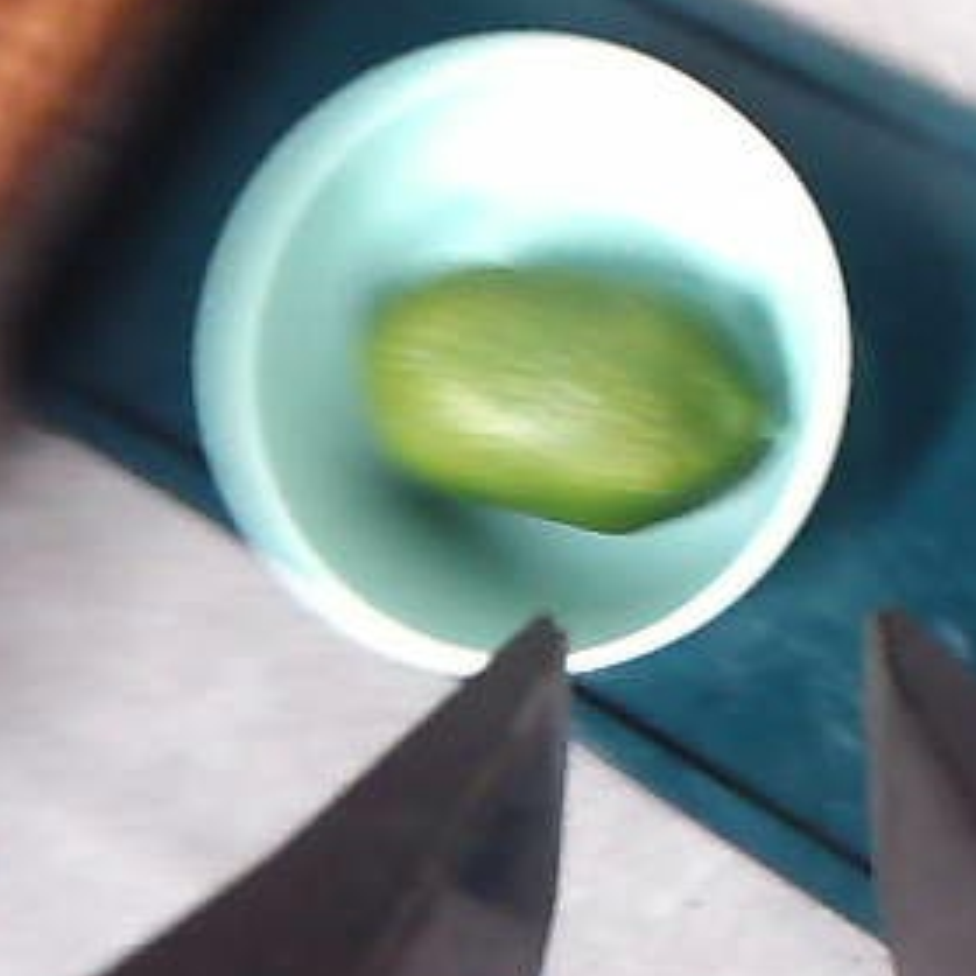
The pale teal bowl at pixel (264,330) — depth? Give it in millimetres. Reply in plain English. Its depth is about 305 millimetres.
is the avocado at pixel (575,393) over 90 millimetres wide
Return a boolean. False
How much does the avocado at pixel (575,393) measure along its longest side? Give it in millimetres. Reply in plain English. Around 81 millimetres, longest side.
